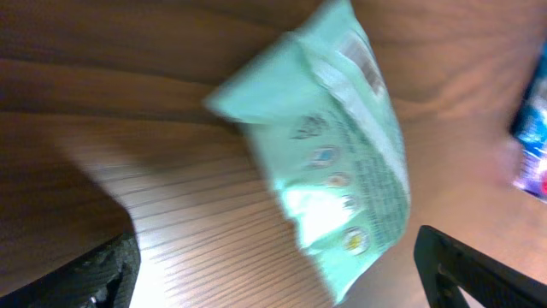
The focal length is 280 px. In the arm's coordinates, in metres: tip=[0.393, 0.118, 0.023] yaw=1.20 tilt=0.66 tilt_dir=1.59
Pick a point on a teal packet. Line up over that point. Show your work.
Teal packet: pixel (306, 97)
Spot straight below the gripper: (229, 222)
Gap right in the image ≈ 0.023 m
Gap up in the image ≈ 0.053 m
Image right, in the arm's axes = (cos(yaw), sin(yaw)) = (cos(1.20), sin(1.20)) = (0.362, 0.932)
Image up, in the arm's axes = (-sin(yaw), cos(yaw)) = (-0.932, 0.362)
Move = gap right · image right + gap up · image up = 0.023 · (0.362, 0.932) + 0.053 · (-0.932, 0.362) = (-0.041, 0.041) m
Target = tip + move = (0.393, 0.118) + (-0.041, 0.041) = (0.352, 0.159) m
Distance to move = √((-0.041)² + 0.041²) = 0.058 m
Lined up already (within 0.02 m)? 0.058 ≥ 0.02, so no
